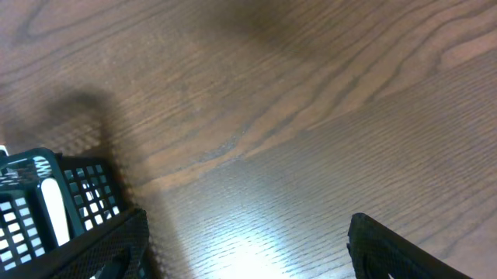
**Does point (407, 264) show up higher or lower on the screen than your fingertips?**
lower

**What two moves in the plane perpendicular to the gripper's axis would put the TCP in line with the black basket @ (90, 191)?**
153 millimeters left, 77 millimeters down

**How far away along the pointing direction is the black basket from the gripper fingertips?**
128 millimeters

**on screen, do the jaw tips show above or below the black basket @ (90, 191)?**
below

